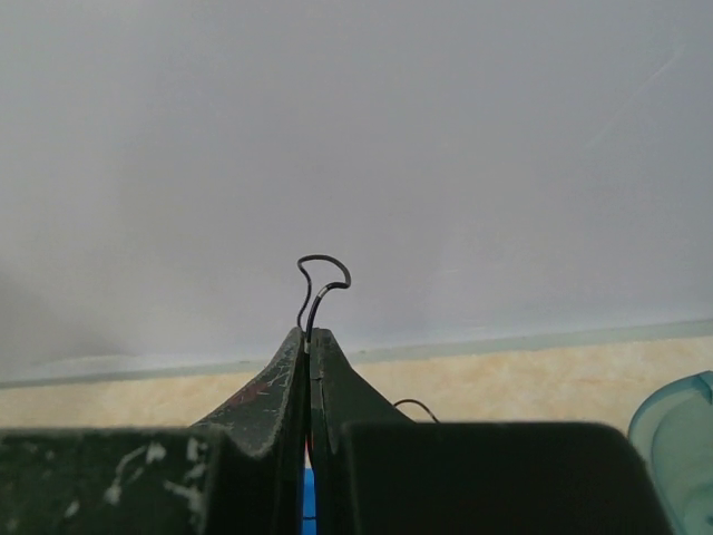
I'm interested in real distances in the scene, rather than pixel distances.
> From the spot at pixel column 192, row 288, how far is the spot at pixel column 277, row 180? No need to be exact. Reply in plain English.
The distance is about 8 inches.
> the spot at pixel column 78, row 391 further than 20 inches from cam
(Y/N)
Y
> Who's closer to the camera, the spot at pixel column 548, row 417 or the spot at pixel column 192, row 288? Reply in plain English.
The spot at pixel column 548, row 417, it seems.
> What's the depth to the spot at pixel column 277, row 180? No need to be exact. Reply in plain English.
About 18 inches from the camera.
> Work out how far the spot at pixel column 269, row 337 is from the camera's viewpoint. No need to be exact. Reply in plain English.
Somewhere near 24 inches.
